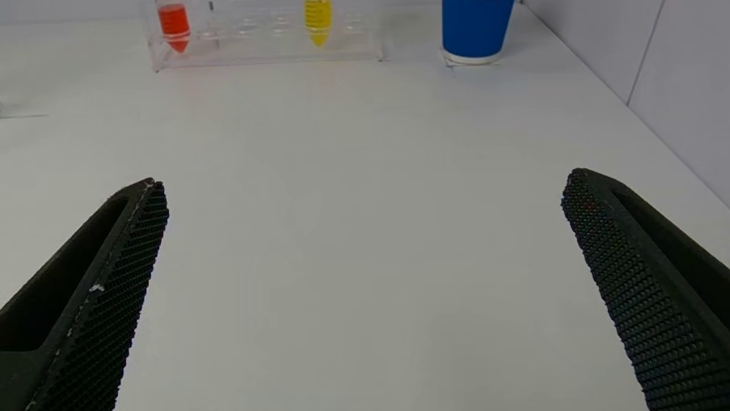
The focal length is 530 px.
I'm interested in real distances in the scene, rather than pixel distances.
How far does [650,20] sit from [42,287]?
18.56 inches

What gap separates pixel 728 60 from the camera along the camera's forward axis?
353 mm

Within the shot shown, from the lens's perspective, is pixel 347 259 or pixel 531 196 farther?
pixel 531 196

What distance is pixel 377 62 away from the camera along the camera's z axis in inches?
21.10

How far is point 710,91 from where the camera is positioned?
369 mm

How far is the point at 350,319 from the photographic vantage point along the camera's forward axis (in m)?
0.27

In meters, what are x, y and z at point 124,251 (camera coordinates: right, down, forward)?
(-0.046, 0.009, 0.097)

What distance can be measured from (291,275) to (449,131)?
197 mm

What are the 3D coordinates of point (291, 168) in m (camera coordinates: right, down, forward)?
(-0.055, -0.027, 0.385)

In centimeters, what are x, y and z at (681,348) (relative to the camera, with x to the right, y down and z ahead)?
(5.0, 2.2, 8.6)

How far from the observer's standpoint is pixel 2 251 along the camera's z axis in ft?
1.02

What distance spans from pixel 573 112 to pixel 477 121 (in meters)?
0.08

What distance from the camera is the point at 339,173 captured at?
1.244 ft

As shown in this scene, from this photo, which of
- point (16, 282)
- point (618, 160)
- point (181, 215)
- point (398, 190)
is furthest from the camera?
point (618, 160)

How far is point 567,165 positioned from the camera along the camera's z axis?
39.1 centimetres

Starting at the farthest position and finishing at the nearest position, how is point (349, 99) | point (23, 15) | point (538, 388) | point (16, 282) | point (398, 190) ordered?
point (23, 15) > point (349, 99) > point (398, 190) > point (16, 282) > point (538, 388)

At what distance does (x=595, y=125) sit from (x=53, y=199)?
415 mm

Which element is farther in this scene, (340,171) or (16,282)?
(340,171)

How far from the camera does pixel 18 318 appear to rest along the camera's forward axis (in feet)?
0.26

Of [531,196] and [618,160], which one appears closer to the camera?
[531,196]

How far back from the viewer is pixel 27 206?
347 millimetres

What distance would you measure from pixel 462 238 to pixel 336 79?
0.24 meters

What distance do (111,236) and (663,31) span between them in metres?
0.44
